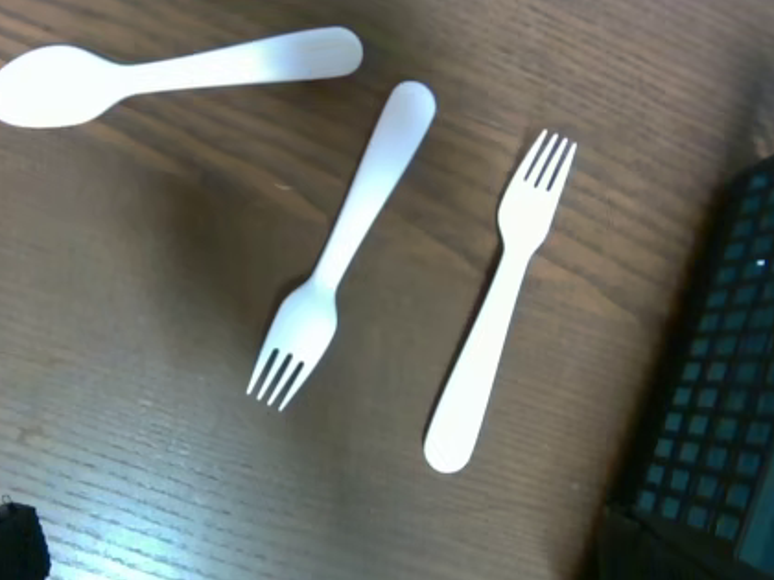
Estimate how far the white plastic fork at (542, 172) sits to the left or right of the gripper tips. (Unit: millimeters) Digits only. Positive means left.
-108
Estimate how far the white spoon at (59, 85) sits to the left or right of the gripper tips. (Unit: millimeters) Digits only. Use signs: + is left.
+107
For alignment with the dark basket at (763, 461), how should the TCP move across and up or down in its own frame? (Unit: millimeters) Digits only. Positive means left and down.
(-159, +63)
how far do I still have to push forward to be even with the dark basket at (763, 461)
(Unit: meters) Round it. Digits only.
0.10
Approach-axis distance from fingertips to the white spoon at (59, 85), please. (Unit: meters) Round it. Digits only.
0.20
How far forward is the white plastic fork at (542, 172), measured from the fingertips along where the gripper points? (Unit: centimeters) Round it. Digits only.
22
